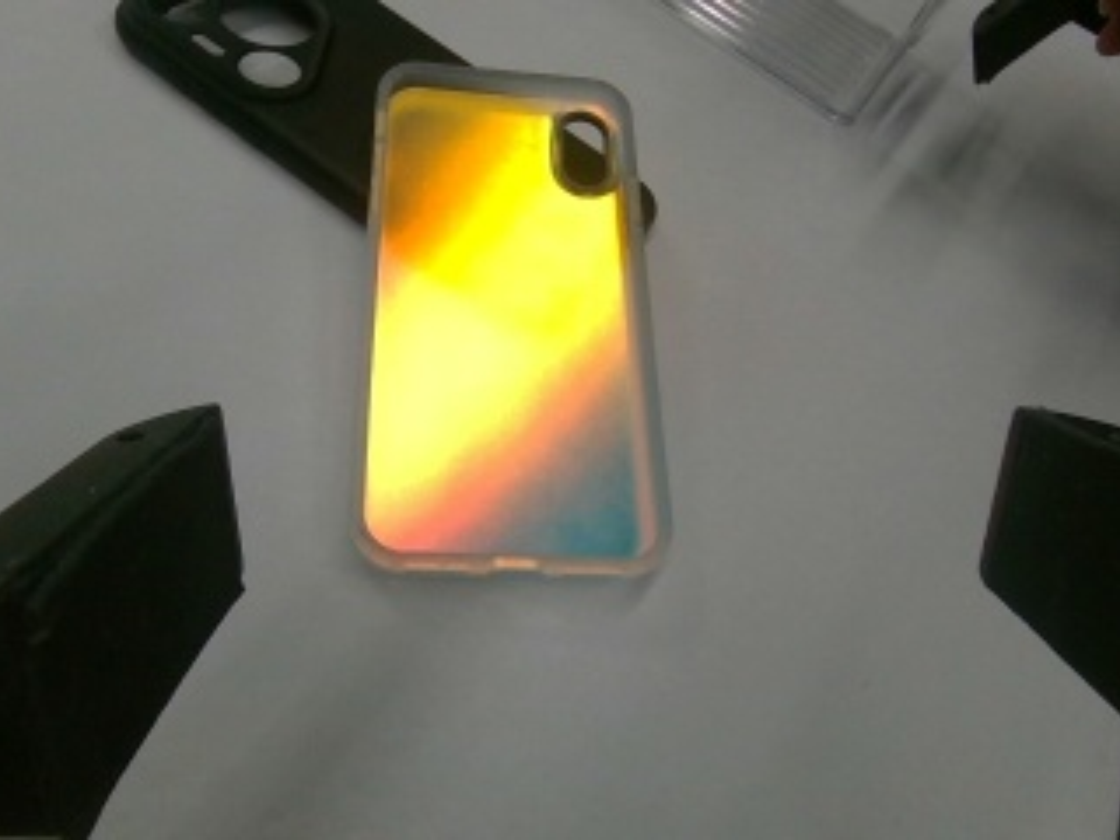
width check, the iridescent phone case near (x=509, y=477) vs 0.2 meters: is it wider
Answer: No.
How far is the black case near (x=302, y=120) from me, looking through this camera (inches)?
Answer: 9
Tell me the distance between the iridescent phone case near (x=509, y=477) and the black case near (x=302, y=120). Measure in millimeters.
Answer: 122
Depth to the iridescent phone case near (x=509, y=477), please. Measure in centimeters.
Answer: 19
